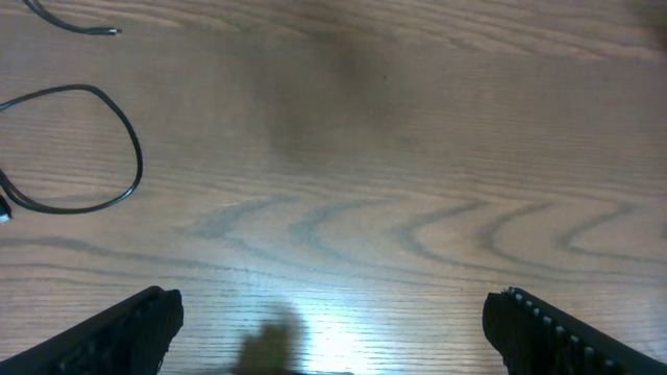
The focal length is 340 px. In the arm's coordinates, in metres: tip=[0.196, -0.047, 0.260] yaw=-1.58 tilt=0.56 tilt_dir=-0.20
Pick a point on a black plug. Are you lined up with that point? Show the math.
Black plug: at (5, 211)
Going straight down, the gripper lands at: (305, 242)
Error right in the image: about -0.294 m
Error up in the image: about 0.029 m
Image right, in the arm's axes = (cos(yaw), sin(yaw)) = (cos(-1.58), sin(-1.58)) = (-0.009, -1.000)
Image up, in the arm's axes = (-sin(yaw), cos(yaw)) = (1.000, -0.009)
Move = error right * image right + error up * image up = -0.294 * (-0.009, -1.000) + 0.029 * (1.000, -0.009) = (0.032, 0.294) m
New position = tip + move = (0.196, -0.047) + (0.032, 0.294) = (0.228, 0.247) m
Distance to move = sqrt(0.032^2 + 0.294^2) = 0.296 m
Lined up (within 0.02 m)? 0.296 >= 0.02, so no
